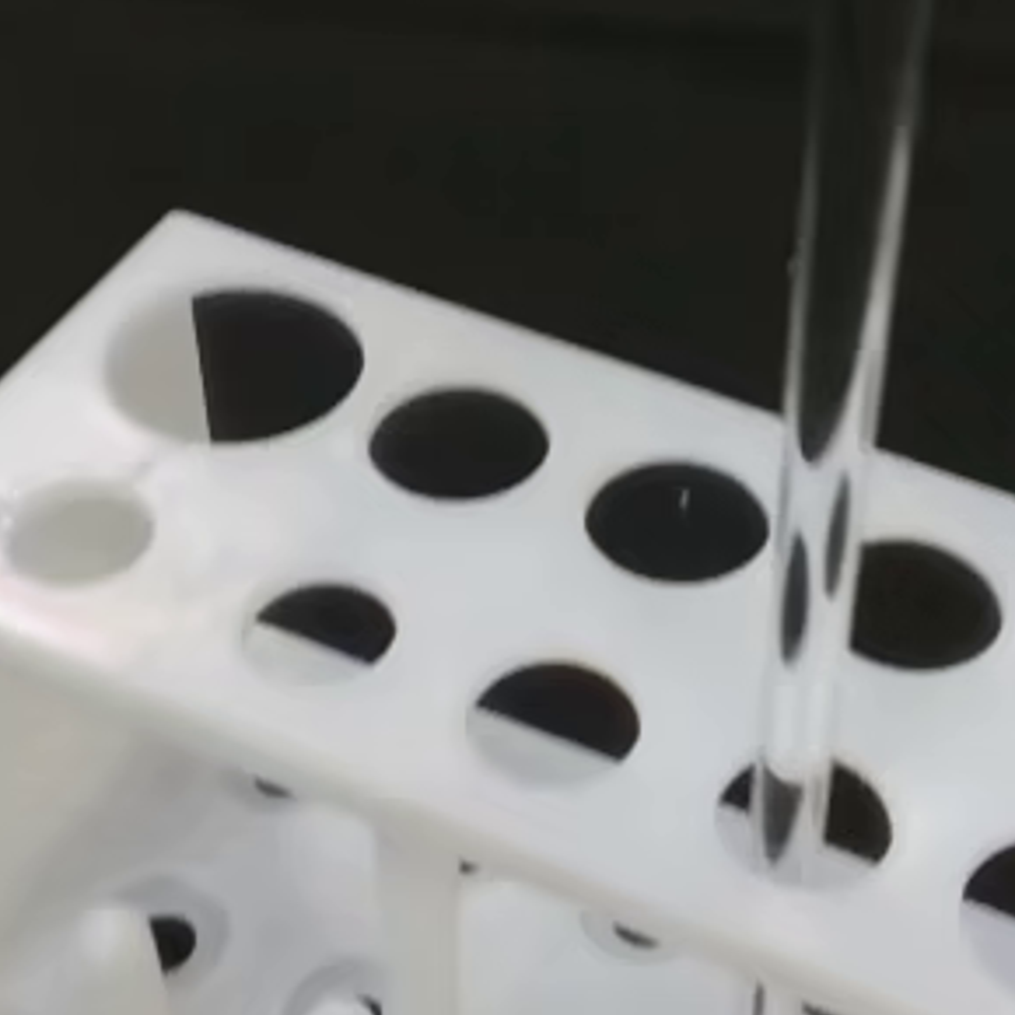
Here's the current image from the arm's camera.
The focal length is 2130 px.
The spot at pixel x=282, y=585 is 8.8 cm above the work surface.
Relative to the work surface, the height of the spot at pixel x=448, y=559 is 8.8 cm.
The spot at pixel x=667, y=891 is 8.7 cm above the work surface.
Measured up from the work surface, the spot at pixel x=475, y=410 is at 8.1 cm.
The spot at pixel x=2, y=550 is 8.7 cm above the work surface.
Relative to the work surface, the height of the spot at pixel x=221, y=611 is 8.7 cm.
